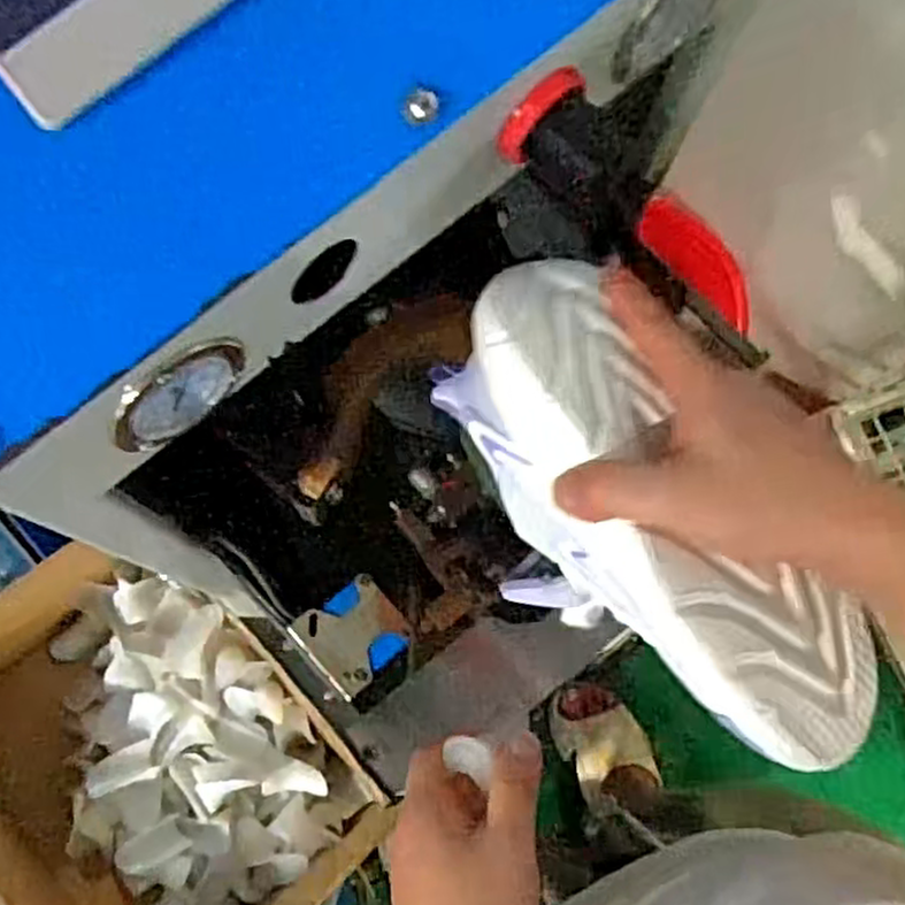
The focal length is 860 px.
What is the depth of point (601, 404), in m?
0.39
